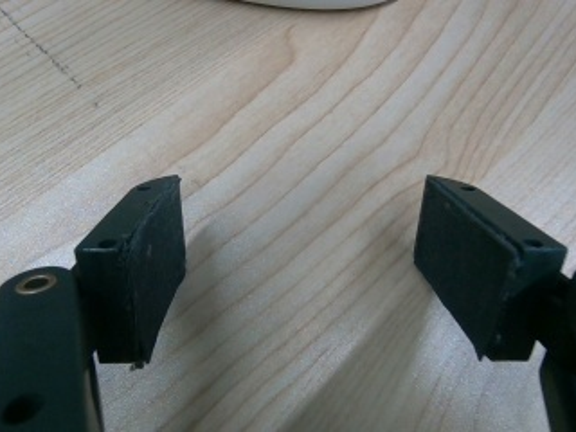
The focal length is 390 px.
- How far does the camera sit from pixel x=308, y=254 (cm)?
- Roughly 10.8 centimetres.
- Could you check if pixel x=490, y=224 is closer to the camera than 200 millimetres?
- yes
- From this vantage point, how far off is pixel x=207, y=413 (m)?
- Estimated at 0.090 metres.
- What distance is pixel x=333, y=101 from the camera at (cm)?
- Around 13.1 centimetres.
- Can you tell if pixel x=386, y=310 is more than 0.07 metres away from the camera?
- yes
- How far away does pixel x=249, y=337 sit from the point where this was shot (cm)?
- 9.8 centimetres or so.
